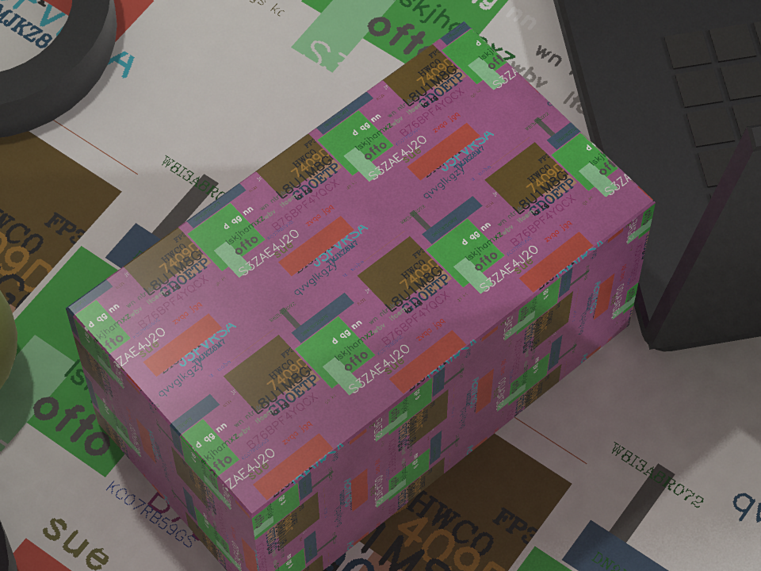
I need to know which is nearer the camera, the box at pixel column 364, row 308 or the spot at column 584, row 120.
the box at pixel column 364, row 308

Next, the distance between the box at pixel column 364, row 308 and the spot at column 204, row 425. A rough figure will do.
7 cm

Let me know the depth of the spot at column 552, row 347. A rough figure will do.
81 cm

